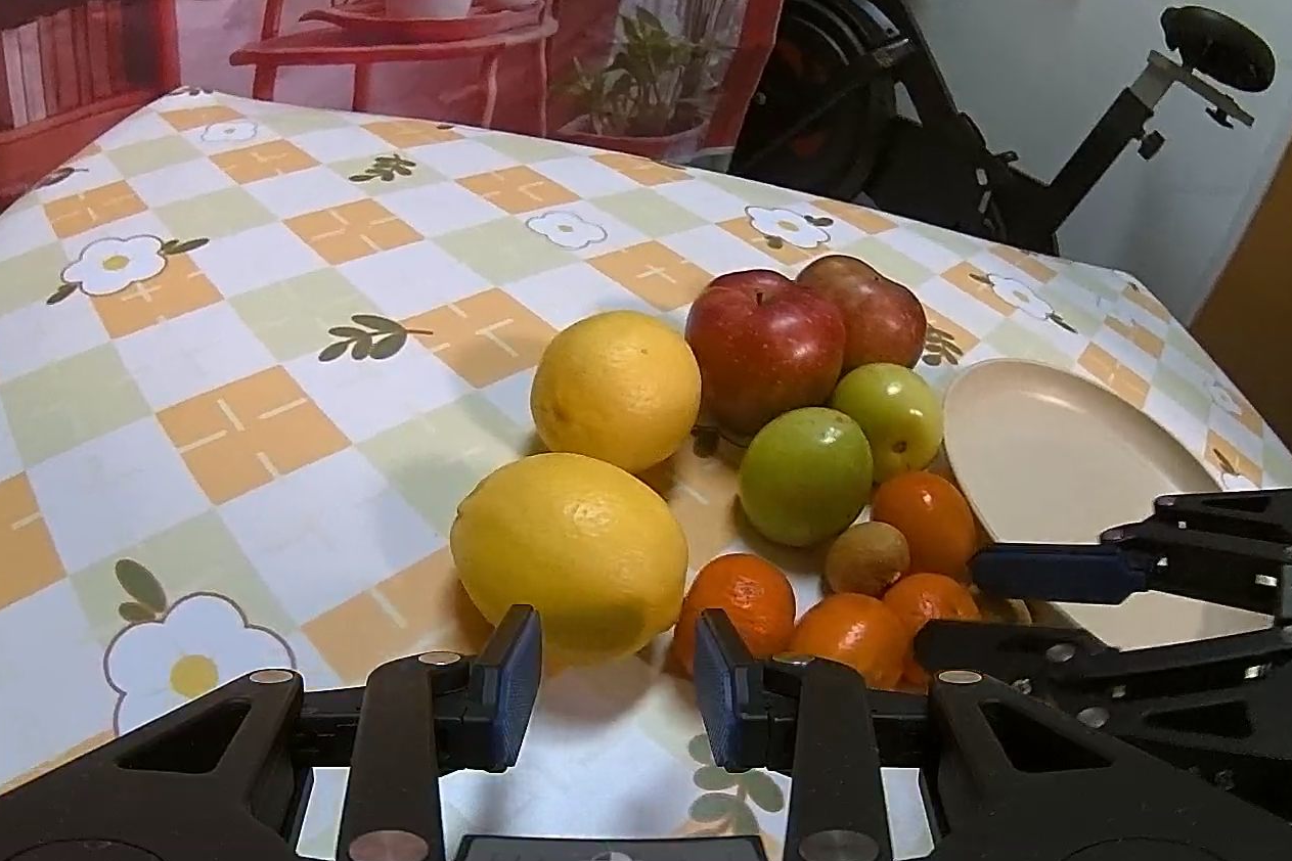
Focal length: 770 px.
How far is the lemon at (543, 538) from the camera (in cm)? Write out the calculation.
Real size ≈ 6.4 cm
Edge pixels: (468, 494), (676, 616)
Apparent size = √((676 - 468)² + (616 - 494)²) = 241 px
Distance from the camera = focal length · real size / apparent size = 770 · 6.4 / 241 = 20.4 cm
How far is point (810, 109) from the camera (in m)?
1.33
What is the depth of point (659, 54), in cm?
111.1
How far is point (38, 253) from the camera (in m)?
0.30
